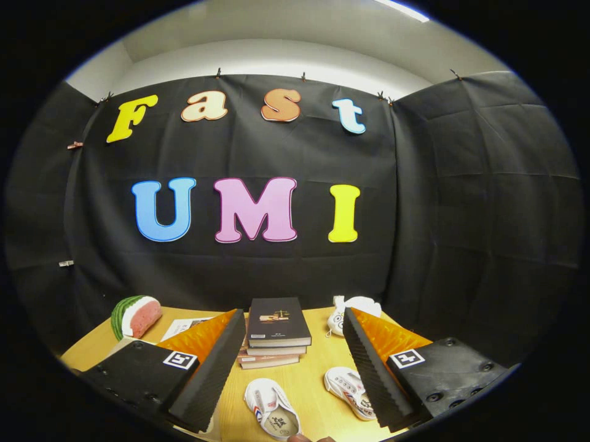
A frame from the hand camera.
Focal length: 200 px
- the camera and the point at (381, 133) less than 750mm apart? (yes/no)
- no
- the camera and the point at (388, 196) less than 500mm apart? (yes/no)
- no
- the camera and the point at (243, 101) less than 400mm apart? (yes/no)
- no
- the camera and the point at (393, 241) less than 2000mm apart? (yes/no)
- yes
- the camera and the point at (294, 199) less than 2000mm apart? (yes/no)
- yes
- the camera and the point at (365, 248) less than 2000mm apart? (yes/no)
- yes
